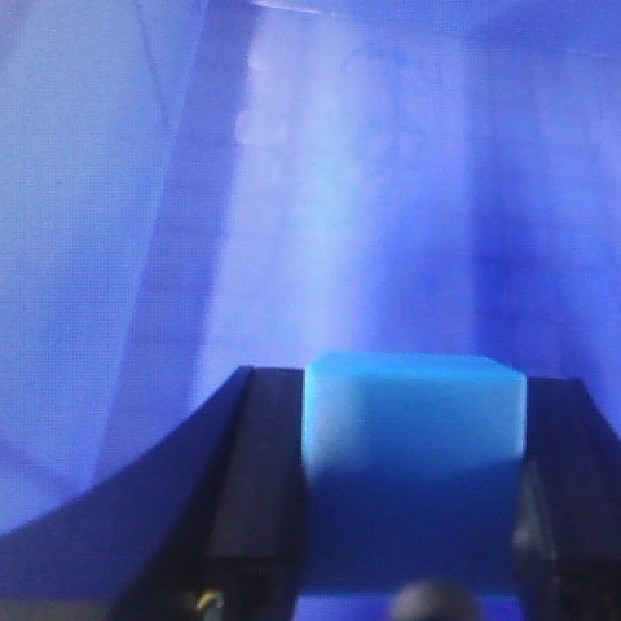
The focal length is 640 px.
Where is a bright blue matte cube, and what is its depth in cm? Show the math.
Location: (414, 436)
Edges: (305, 472), (519, 472)
Span in the image = 519 − 305 = 214 px
Actual span ≈ 3.1 cm
Distance = focal length × actual span / span in the image = 640 × 3.1 / 214 = 9.3 cm
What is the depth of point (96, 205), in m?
0.258
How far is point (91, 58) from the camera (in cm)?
24.1
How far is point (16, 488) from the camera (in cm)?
21.0
